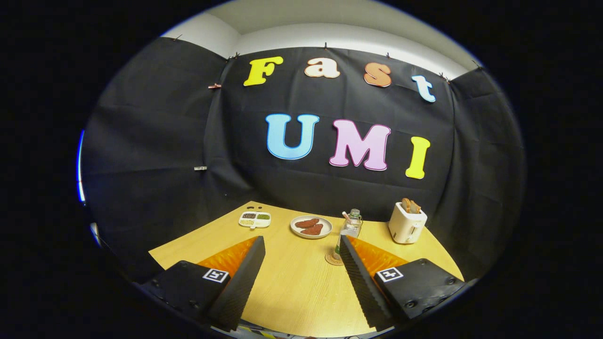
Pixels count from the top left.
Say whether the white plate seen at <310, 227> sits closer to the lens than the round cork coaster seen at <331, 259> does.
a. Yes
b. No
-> b
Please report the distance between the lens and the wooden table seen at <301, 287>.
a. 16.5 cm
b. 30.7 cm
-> b
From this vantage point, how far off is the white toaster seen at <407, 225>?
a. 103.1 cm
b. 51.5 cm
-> b
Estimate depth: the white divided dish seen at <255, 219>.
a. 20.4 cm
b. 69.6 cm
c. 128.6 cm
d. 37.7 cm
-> b
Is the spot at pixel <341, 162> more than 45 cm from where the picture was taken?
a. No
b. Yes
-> b
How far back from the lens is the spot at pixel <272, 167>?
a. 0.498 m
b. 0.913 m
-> b
